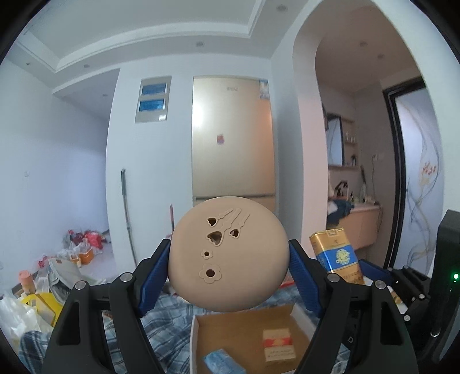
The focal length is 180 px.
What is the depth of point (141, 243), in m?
1.509
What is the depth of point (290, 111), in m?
1.325
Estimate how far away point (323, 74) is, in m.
1.500
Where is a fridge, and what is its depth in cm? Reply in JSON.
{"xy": [232, 131], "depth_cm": 104.8}
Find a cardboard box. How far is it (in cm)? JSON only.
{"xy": [237, 333], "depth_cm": 30.1}
